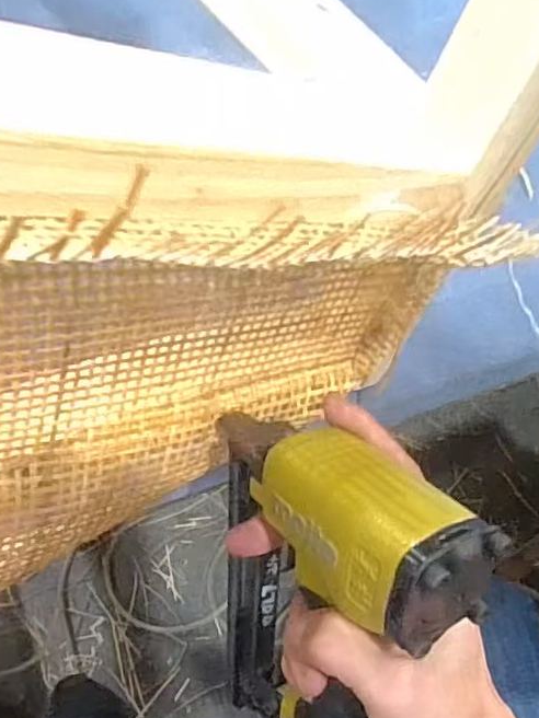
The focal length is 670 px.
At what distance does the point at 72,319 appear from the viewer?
24.4cm

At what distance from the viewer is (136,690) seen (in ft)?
3.309

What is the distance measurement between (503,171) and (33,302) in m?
0.201

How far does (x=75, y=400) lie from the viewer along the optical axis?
271mm

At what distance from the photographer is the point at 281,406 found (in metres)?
0.341

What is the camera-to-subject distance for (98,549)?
1154 mm

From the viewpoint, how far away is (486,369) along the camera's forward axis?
406 mm

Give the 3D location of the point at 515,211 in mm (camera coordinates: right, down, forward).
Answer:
(161, -87, 464)

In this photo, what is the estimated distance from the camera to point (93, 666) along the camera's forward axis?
3.379ft

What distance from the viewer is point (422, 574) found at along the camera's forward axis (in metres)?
0.197

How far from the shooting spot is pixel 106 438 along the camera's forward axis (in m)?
0.289

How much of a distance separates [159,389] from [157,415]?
0.042 feet

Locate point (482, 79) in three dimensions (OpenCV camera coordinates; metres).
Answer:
(0.085, -0.102, 0.294)

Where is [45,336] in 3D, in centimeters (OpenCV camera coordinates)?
(-7.4, -0.3, 24.4)
